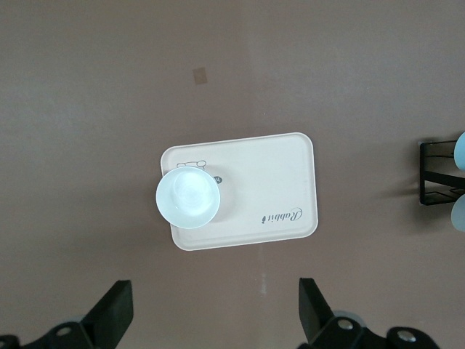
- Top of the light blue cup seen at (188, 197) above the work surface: 0.048 meters
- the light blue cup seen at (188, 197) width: 0.124 meters
